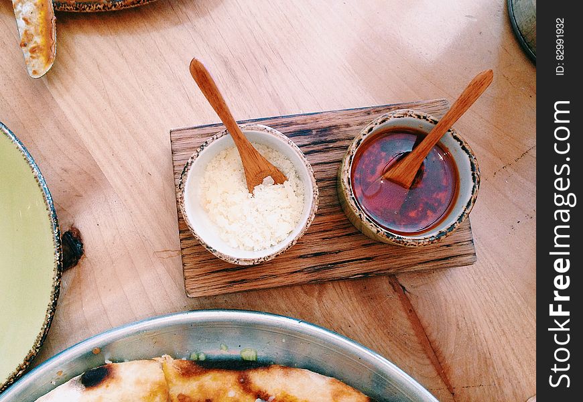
For my lab report, what is the width of the wooden serving board at x=328, y=222?

Around 9.4 cm

Quick check: width of the grated cheese at x=247, y=207?

Around 5.7 cm

How long is the wooden serving board at x=328, y=222, measured along its longest visible side?

Around 16.6 cm

